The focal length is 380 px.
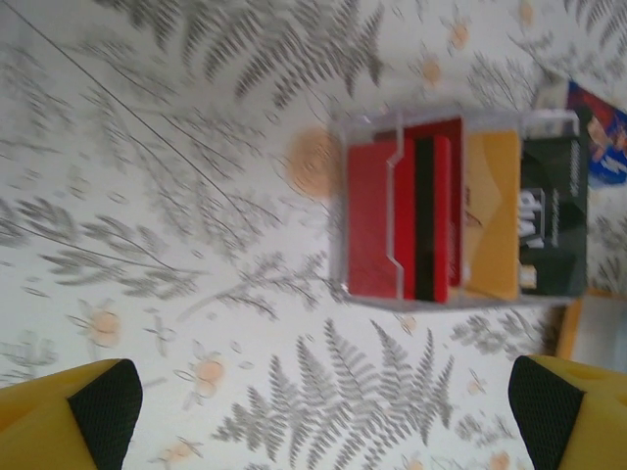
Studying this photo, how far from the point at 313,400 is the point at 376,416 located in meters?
0.05

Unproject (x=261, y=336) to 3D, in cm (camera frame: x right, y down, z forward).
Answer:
(-3.1, 5.6, 21.3)

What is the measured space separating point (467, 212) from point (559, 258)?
2.18 inches

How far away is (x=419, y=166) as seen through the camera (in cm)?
19.8

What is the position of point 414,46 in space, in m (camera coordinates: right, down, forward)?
(0.062, -0.119, 0.239)

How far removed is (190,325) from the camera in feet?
0.66

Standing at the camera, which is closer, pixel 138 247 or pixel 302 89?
pixel 138 247

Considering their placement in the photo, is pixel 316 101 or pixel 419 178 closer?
pixel 419 178

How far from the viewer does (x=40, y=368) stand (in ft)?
0.58

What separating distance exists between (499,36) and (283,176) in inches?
7.28

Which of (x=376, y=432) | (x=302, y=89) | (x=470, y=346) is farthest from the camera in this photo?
(x=470, y=346)

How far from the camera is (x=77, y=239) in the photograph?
0.595 feet

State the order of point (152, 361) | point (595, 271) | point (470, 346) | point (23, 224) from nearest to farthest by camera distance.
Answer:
point (23, 224)
point (152, 361)
point (470, 346)
point (595, 271)

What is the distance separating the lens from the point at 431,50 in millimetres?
243

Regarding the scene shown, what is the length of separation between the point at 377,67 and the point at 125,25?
0.14 meters

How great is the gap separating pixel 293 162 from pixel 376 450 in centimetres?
18.7

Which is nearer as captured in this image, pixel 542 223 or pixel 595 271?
pixel 542 223

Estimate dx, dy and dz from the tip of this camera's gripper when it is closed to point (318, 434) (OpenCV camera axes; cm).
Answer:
(-0.1, 8.5, 13.3)

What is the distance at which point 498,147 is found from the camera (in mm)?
198

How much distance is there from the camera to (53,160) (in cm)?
17.7

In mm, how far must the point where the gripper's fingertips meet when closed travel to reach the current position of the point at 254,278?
123

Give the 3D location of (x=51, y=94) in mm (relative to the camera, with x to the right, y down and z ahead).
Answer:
(-123, -66, 175)

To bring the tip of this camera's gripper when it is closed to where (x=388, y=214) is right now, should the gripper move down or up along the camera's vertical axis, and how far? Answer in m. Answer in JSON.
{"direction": "up", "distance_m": 0.045}

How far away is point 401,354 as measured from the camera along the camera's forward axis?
244 millimetres

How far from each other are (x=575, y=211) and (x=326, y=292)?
14.1 cm

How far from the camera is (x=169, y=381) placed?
0.649ft

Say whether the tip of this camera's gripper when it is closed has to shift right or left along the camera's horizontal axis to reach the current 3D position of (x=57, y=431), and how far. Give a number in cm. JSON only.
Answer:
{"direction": "left", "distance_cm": 4.7}
